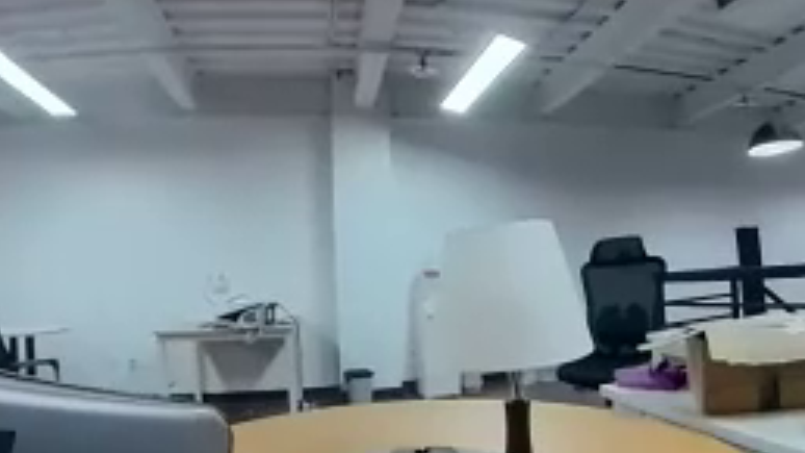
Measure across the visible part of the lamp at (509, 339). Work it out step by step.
True size ≈ 16.7 cm
Opposite edges: (447, 354), (584, 323)
Apparent size = √((584 − 447)² + (354 − 323)²) = 140 px
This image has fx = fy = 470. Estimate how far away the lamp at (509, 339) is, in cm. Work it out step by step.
Distance = focal length × true size ÷ apparent size = 470 × 16.7 ÷ 140 = 56.1 cm
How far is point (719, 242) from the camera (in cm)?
493.5
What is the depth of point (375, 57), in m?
3.37
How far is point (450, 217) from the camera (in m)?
4.50
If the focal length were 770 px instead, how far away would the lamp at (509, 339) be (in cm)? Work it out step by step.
Distance = focal length × true size ÷ apparent size = 770 × 16.7 ÷ 140 = 91.8 cm
